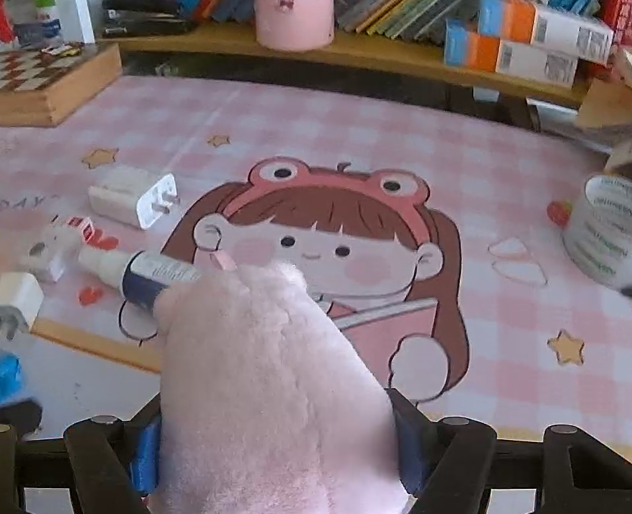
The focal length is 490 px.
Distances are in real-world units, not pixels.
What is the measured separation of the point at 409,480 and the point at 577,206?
29.1 cm

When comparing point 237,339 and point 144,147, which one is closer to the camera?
point 237,339

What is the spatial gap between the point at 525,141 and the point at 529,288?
0.21 metres

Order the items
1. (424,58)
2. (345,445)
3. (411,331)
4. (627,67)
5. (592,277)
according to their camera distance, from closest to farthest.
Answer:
(345,445)
(411,331)
(592,277)
(627,67)
(424,58)

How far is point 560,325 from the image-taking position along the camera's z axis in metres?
0.28

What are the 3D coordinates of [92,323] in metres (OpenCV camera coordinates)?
(-0.133, 0.039, 0.273)

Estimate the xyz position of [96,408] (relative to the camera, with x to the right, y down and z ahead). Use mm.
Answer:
(-114, 79, 231)

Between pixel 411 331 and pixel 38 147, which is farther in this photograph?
pixel 38 147

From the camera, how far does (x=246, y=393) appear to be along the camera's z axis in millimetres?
109

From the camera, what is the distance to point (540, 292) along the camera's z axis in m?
0.30

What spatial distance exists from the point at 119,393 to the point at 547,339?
0.24m

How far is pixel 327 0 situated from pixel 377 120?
14.6 cm

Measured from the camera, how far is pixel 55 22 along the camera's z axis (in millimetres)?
607

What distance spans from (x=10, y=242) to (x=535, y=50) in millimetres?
515

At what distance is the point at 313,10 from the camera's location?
0.47m

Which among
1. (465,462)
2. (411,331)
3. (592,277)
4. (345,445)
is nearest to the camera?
(465,462)

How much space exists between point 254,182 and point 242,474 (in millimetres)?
302

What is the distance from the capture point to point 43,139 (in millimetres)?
443

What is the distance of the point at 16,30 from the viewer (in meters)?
0.69

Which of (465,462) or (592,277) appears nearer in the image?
(465,462)

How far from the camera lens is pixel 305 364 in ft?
0.38

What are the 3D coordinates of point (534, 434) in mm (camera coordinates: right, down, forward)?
(114, 89, 225)

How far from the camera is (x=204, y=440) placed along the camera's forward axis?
0.335ft
